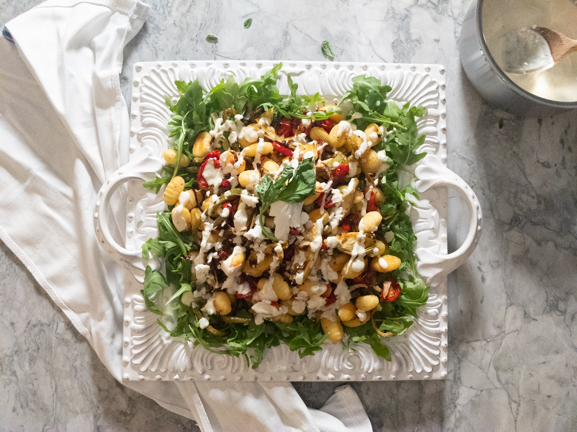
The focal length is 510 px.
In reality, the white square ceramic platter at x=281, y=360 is 0.338 metres wide.
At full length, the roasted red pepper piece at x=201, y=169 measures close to 0.040 metres.
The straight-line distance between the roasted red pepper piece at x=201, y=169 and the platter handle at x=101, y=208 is 0.112 metres.
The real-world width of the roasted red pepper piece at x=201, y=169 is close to 0.018 metres.
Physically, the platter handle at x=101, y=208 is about 0.123 metres in length.
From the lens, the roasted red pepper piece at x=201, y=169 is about 0.506 metres away.
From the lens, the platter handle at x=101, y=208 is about 0.518 metres away.
